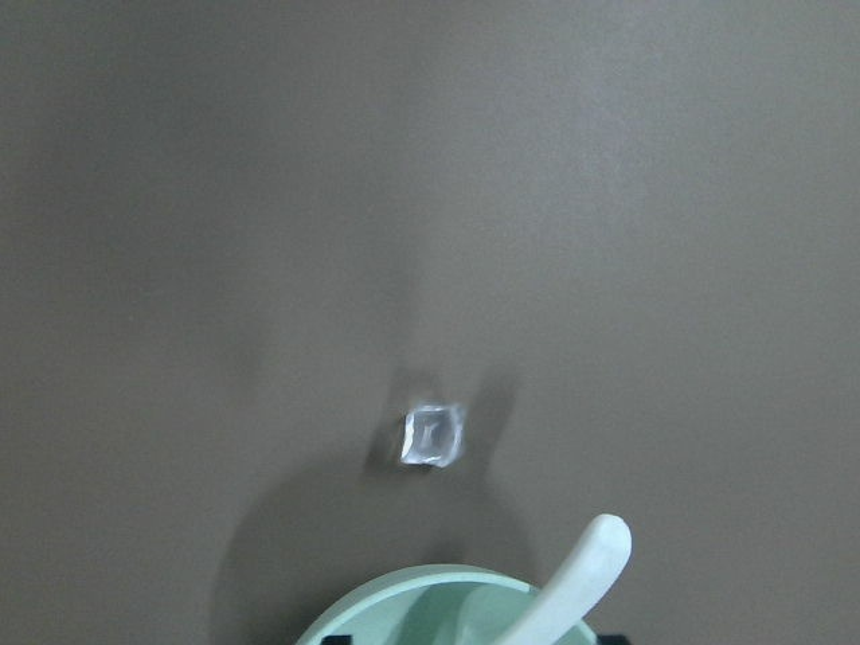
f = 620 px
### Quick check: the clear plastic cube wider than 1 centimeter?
yes

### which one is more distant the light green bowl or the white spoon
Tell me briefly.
The farther one is the light green bowl.

